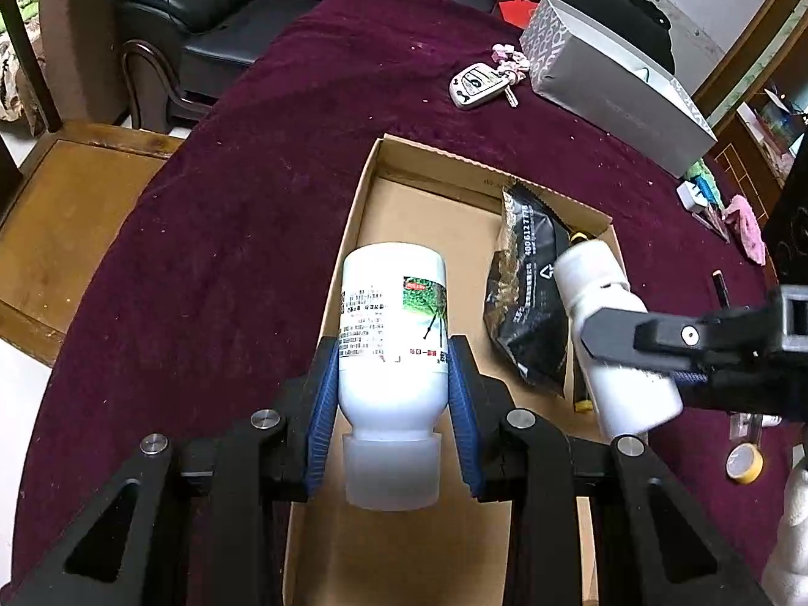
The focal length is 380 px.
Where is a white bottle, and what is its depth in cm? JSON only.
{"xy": [392, 288], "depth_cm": 11.2}
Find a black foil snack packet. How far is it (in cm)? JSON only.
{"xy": [525, 316], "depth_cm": 20.7}
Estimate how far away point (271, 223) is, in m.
0.216
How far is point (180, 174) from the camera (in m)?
0.211
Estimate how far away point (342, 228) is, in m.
0.231
